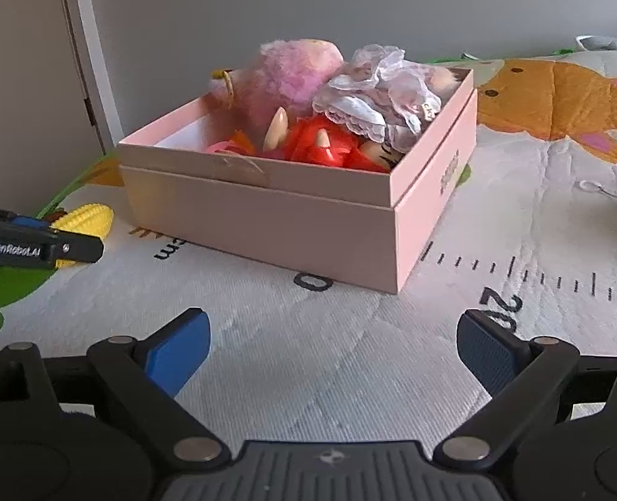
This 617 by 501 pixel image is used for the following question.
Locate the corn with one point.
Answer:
[83,223]

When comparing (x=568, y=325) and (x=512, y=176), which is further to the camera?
(x=512, y=176)

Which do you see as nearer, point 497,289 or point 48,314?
point 497,289

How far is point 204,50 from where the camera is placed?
129.2 centimetres

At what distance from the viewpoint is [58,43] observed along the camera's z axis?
126.5 cm

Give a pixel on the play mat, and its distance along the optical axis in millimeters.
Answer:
(539, 284), 220 millimeters

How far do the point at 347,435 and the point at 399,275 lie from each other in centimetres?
8.8

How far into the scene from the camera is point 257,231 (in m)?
0.257

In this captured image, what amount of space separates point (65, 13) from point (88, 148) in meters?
0.499

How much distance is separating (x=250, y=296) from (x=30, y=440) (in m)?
0.193

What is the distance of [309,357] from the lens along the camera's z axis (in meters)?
0.207

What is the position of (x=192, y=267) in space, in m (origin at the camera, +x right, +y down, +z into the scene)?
(-0.072, 0.011, 0.276)

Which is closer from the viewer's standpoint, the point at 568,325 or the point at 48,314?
the point at 568,325

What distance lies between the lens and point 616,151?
1.048 ft

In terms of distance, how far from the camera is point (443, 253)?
0.834ft

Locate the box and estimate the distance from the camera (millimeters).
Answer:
[300,217], 234 millimeters

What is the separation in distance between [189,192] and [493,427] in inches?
9.34

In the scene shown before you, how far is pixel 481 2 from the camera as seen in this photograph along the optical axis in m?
0.940

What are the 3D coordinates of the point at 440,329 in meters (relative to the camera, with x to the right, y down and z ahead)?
(0.062, 0.038, 0.207)

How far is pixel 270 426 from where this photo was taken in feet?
0.584
